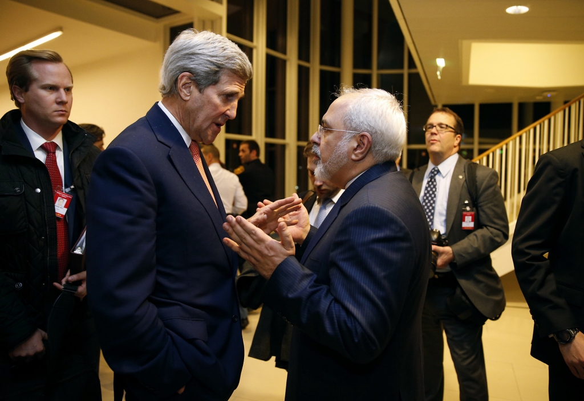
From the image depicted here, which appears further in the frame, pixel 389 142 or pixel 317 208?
pixel 317 208

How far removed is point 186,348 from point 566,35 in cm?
583

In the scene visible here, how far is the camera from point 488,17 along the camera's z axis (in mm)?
4598

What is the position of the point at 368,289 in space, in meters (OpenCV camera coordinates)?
(0.20, 0.23, 1.12)

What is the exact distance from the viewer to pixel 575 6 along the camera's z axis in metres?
4.14

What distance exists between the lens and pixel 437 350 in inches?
108

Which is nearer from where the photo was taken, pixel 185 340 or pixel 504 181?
pixel 185 340

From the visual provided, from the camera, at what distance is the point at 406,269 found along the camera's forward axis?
46.3 inches

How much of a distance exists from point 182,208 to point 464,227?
6.72ft

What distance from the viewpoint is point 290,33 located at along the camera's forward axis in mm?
9219

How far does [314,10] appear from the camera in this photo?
1006cm

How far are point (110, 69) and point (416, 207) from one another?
5.38m

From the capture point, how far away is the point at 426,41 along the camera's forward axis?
550cm

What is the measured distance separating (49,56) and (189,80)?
890 millimetres

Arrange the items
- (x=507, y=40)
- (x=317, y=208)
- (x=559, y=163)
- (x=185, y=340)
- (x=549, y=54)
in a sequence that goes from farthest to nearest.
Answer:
(x=549, y=54) > (x=507, y=40) > (x=317, y=208) > (x=559, y=163) > (x=185, y=340)

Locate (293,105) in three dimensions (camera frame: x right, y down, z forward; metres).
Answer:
(0.03, -2.00, 9.09)

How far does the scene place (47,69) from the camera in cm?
185

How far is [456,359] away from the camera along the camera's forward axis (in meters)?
2.67

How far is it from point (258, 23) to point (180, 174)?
23.9 feet

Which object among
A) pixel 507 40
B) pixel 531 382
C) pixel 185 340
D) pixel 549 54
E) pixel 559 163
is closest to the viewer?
pixel 185 340

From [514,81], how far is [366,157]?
302 inches

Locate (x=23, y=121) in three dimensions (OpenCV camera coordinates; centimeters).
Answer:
(-117, -35, 188)
